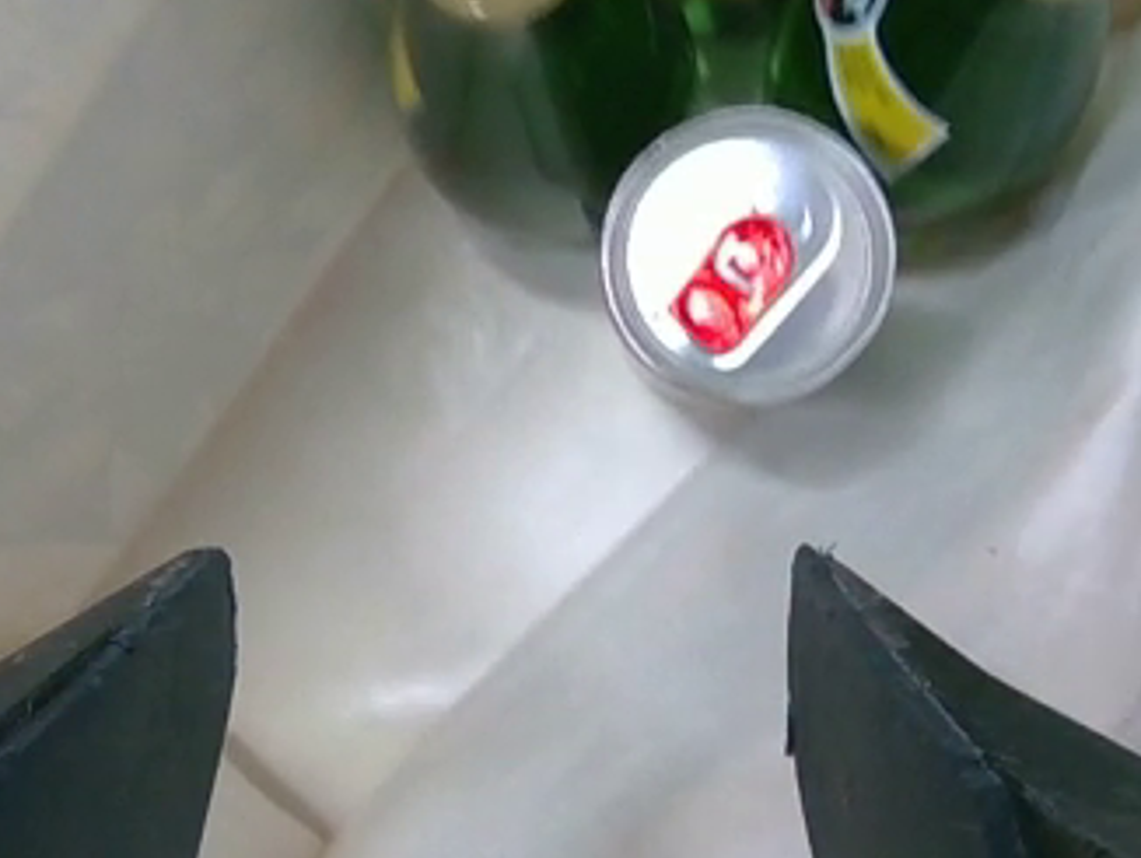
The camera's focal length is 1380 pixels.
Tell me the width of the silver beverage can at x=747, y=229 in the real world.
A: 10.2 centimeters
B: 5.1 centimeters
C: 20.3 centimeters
B
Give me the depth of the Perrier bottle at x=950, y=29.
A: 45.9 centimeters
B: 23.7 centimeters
B
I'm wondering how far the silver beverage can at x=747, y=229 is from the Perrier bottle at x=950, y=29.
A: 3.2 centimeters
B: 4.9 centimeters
B
